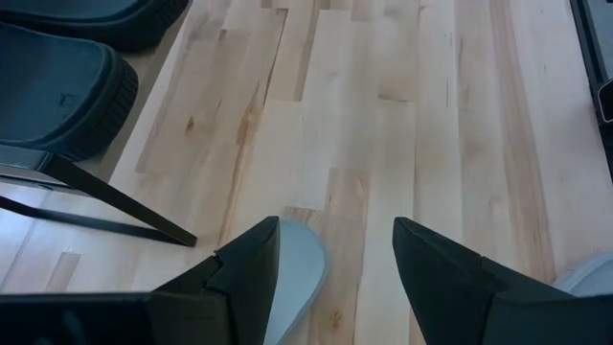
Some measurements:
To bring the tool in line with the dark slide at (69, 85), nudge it left.
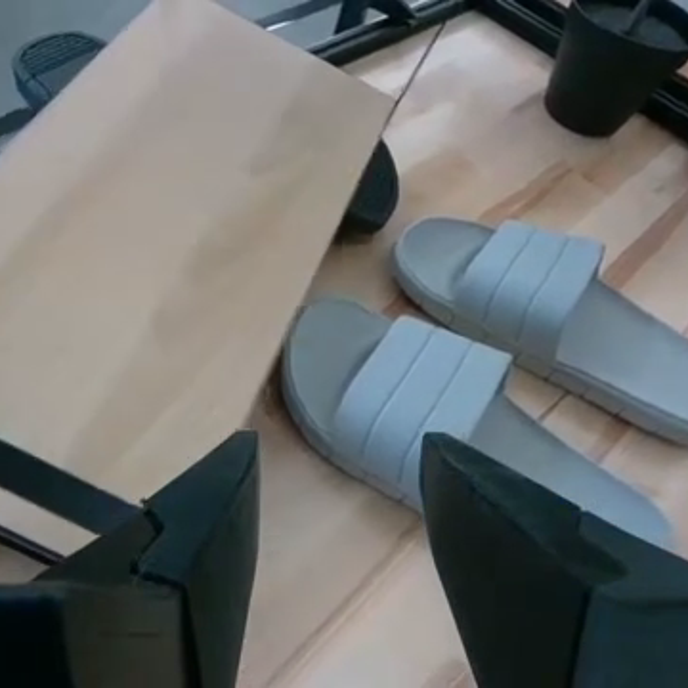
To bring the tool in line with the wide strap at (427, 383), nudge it right.
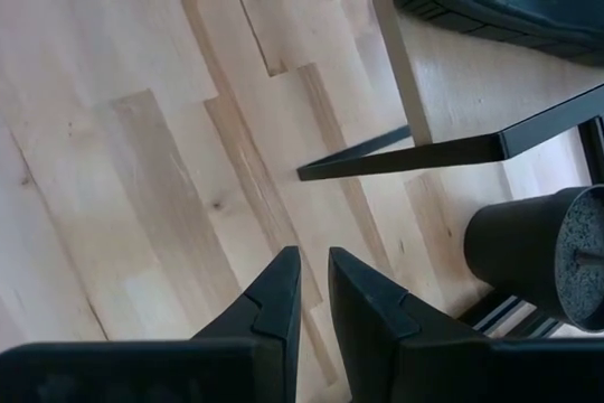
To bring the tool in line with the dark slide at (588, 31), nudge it right.
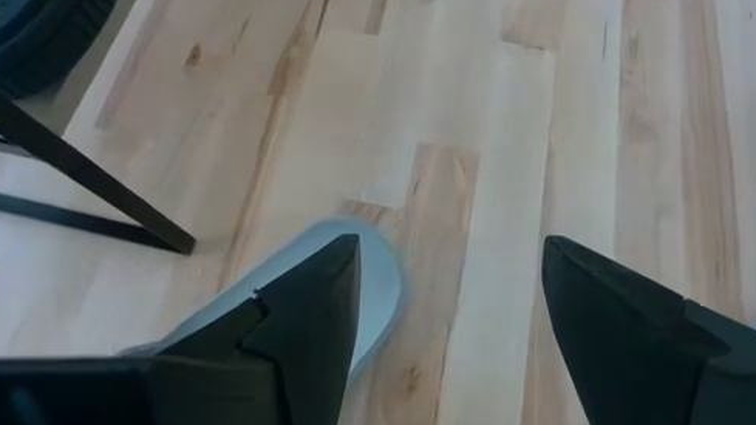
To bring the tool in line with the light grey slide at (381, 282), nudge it left.
